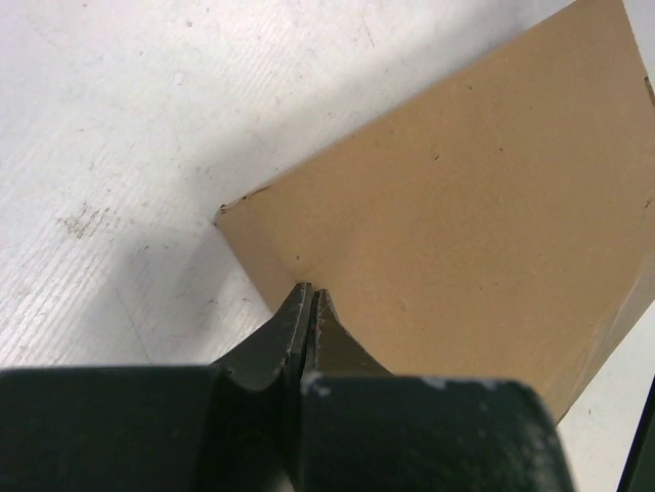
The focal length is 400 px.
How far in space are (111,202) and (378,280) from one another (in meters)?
0.12

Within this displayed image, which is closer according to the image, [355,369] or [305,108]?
[355,369]

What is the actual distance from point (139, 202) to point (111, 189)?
0.01 m

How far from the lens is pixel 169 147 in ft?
0.63

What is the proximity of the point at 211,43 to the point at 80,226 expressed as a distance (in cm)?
10.8

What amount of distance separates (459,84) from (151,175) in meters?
0.15

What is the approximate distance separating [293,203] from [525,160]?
135 mm

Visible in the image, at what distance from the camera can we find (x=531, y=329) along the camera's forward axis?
215mm

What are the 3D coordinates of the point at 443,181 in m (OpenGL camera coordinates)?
(0.056, 0.032, -0.189)

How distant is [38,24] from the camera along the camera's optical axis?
17.0 cm

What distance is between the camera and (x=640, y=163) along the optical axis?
25.9 centimetres

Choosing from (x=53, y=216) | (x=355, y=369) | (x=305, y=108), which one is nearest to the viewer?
(x=355, y=369)

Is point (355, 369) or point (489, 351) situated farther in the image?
point (489, 351)

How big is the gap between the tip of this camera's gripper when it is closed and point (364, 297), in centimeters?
3.1

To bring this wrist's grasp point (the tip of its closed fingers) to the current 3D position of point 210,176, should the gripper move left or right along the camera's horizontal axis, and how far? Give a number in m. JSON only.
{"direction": "left", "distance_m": 0.052}

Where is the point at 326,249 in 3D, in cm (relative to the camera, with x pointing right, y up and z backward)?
(0.1, 0.0, -16.3)

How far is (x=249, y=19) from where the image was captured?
20.7cm

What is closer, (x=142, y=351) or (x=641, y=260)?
(x=142, y=351)

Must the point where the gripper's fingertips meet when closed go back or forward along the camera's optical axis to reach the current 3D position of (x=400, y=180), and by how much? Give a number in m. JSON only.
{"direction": "forward", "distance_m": 0.030}

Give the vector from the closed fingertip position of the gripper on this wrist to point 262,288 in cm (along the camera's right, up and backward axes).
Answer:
(-2.6, -0.1, -4.8)

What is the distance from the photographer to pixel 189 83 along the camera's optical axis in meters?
0.20

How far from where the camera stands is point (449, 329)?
7.52 inches

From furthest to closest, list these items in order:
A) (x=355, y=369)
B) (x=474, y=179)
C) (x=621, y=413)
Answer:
(x=621, y=413) > (x=474, y=179) > (x=355, y=369)

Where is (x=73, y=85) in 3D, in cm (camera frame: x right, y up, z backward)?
(-11.1, 7.3, -17.5)

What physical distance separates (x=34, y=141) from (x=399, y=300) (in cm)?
17.1

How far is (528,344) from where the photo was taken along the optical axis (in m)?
0.21

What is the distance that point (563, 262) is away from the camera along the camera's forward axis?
0.741ft
